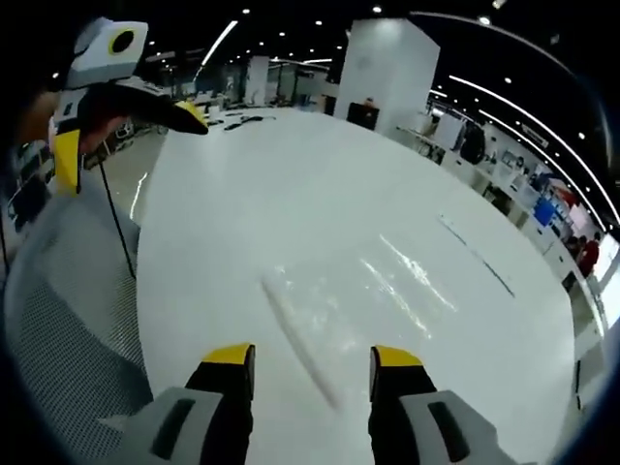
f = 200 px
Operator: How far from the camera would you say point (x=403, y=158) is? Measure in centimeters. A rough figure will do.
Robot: Looking through the camera, point (x=403, y=158) is about 77 cm away.
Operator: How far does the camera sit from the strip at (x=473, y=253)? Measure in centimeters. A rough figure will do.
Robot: The range from the camera to the strip at (x=473, y=253) is 35 cm.
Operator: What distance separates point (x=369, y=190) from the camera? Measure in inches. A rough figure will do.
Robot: The z-distance from the camera to point (x=369, y=190) is 18 in.
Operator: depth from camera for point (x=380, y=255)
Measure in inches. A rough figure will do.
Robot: Seen from the camera, point (x=380, y=255) lies at a depth of 12 in.
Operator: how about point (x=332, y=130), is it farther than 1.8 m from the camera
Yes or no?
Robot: No.
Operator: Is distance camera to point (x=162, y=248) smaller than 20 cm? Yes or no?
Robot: No.
